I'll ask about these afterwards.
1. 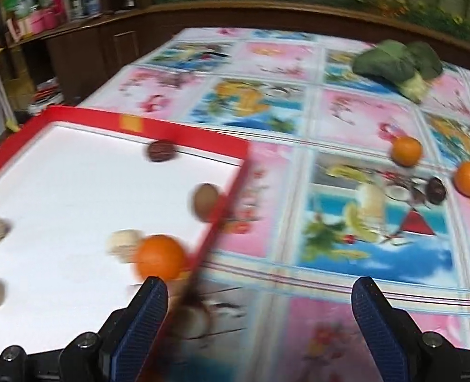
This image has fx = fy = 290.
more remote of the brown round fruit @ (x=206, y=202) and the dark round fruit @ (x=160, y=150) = the dark round fruit
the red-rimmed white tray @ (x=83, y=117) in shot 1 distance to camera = 289mm
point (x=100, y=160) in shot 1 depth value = 260mm
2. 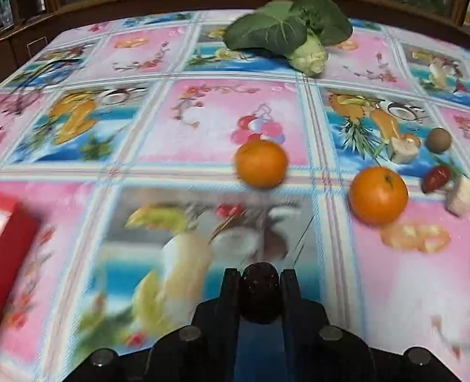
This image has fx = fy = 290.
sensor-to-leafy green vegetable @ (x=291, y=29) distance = 268mm
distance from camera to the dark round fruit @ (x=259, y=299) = 104mm
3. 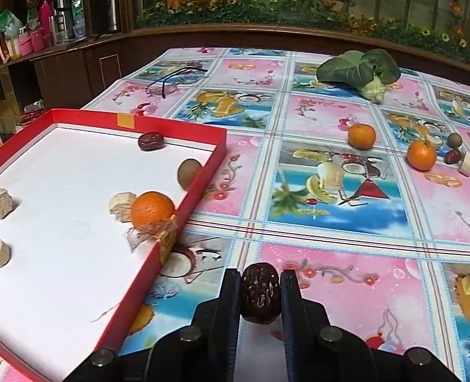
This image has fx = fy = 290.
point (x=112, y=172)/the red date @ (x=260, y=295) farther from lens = point (x=112, y=172)
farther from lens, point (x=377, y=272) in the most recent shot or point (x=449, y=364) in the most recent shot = point (x=377, y=272) in the most recent shot
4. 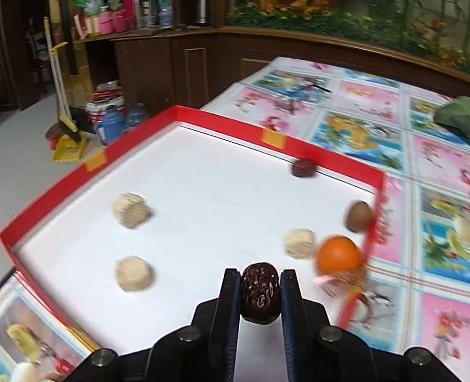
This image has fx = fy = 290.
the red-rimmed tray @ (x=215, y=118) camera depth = 339mm
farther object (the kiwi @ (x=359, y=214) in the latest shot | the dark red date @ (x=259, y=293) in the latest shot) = the kiwi
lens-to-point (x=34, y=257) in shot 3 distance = 185mm
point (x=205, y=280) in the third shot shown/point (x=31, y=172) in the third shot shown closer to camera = point (x=205, y=280) in the third shot shown
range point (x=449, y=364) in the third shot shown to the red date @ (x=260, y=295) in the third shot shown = 139mm
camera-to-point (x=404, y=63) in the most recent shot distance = 1016mm
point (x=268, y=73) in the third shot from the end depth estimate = 294mm
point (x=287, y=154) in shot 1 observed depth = 267mm
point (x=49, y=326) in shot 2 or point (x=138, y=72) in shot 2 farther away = point (x=138, y=72) in shot 2
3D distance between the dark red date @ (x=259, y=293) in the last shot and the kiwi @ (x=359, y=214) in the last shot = 156mm
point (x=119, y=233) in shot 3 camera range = 209mm
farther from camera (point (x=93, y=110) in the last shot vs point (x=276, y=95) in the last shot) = point (x=93, y=110) in the last shot
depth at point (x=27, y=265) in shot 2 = 145mm
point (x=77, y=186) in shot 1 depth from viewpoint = 235mm
